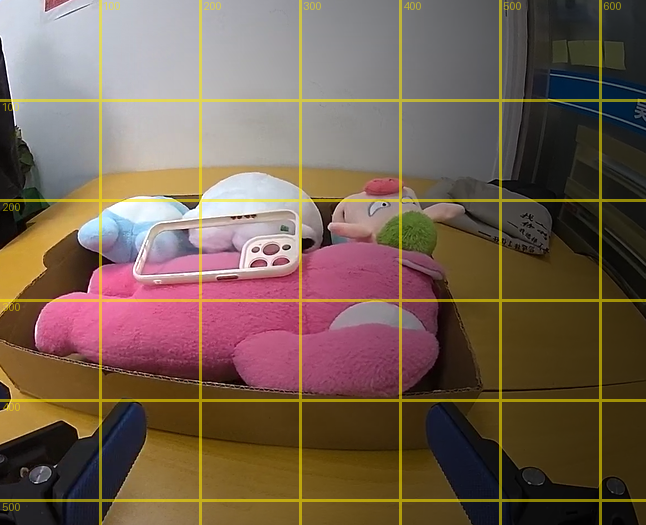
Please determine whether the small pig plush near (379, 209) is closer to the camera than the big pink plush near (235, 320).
No

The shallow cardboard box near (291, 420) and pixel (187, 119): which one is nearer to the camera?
The shallow cardboard box near (291, 420)

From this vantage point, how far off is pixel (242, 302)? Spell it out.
Twenty-four centimetres

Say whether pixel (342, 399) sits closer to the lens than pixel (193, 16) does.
Yes

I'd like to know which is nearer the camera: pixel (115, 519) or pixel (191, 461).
Pixel (115, 519)

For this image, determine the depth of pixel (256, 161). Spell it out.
One hundred centimetres

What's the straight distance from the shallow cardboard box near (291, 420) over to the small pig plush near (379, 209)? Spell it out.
Twenty-two centimetres

